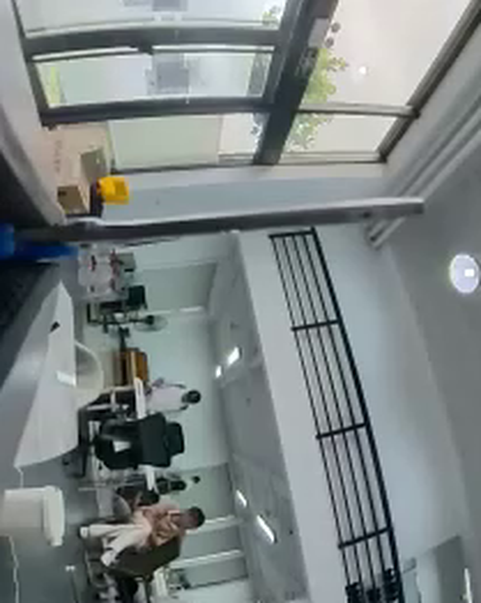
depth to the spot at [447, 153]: 3.62 meters
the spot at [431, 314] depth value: 5.08 meters
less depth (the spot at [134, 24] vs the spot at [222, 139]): the spot at [134, 24]
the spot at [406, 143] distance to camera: 3.98 meters
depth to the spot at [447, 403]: 4.63 meters
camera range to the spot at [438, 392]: 4.74 meters
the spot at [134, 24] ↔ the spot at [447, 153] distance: 3.72 meters
